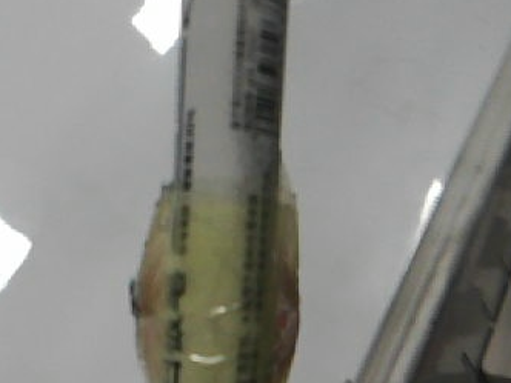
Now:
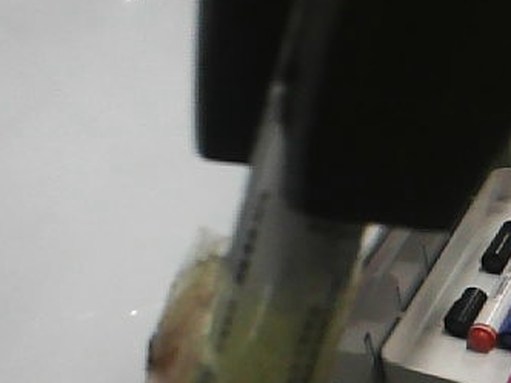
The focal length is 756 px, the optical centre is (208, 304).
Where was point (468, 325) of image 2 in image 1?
out of view
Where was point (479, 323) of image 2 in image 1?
out of view
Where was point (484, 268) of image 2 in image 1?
out of view
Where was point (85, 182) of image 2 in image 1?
hidden
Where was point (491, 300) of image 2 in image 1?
out of view
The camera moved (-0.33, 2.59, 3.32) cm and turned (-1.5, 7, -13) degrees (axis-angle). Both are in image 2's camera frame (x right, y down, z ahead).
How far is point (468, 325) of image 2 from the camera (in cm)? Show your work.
Match in image 1: out of view, so can't triangulate
Estimated depth ≈ 44.7 cm
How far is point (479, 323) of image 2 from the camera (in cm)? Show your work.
Match in image 1: out of view, so can't triangulate
Estimated depth ≈ 44.2 cm
